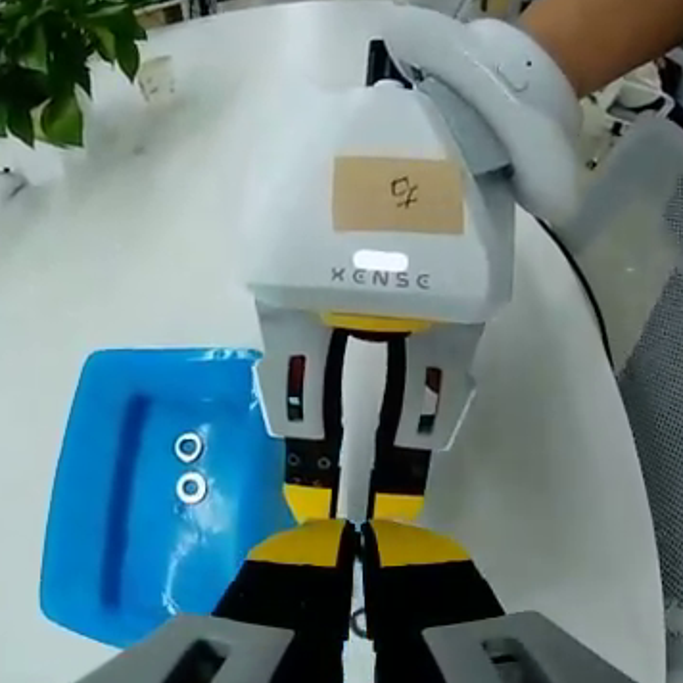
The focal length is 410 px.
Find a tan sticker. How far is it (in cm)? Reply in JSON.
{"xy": [382, 192], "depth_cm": 8.1}
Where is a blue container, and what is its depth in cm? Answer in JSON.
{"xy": [137, 557], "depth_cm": 19.3}
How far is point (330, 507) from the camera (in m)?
0.16
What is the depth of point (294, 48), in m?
0.70
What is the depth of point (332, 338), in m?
0.15
